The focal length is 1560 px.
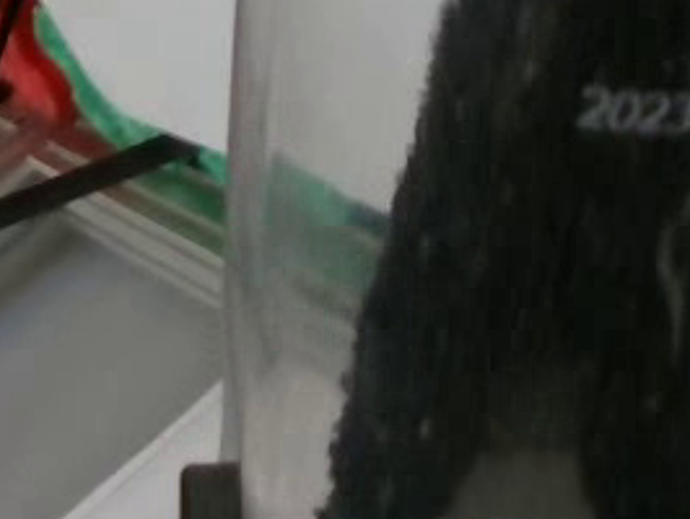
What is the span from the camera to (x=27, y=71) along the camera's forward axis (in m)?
1.075

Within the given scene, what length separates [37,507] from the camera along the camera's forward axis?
0.935 metres

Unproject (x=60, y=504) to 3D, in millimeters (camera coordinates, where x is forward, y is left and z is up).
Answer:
(929, 170, -148)

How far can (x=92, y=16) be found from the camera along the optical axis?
0.751 m

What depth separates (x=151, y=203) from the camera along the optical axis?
3.287 ft

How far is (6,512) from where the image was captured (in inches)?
37.14

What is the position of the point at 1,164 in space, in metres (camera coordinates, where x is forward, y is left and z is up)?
(1.135, 0.252, 0.070)

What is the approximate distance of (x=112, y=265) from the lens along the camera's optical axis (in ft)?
3.574

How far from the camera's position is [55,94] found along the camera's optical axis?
1.079 meters

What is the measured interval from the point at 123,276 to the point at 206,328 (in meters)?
0.111

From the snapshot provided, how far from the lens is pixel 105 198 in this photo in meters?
1.039

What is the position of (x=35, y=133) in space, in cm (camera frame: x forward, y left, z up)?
(113.0, 22.5, 9.3)

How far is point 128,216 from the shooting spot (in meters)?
1.013
